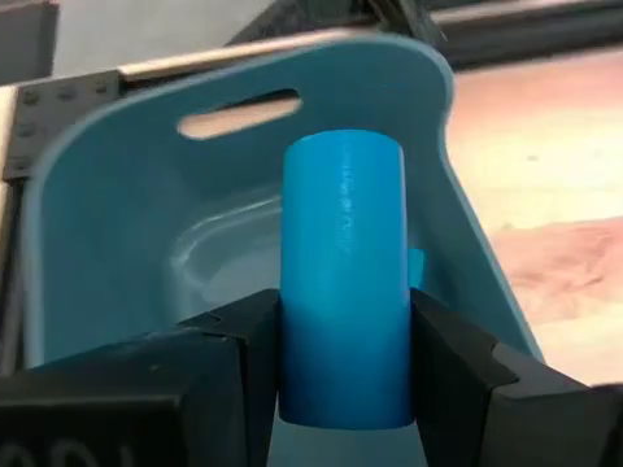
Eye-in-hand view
point [617, 350] vs the blue cylinder near [347, 271] nearer:
the blue cylinder near [347, 271]
distance from camera to the teal bin near [125, 222]:
0.179 metres
closer: point [482, 313] or point [611, 61]:
point [482, 313]
depth at point [262, 422]:
0.078 metres
point [357, 204]/point [257, 161] farther from lens:
point [257, 161]
dist point [617, 350] to the teal bin near [125, 222]:
0.219 metres
point [377, 218] distance to camera:
0.088 metres
point [482, 313] to the blue cylinder near [347, 271] straight line:
0.094 metres
